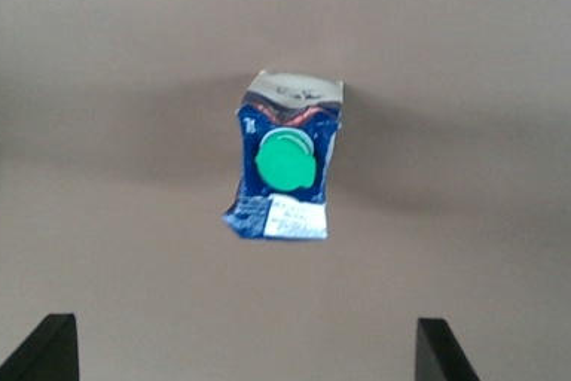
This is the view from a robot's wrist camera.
Would the green cap located at (284, 161) go between two walls 6.2 centimetres apart? Return a boolean.
true
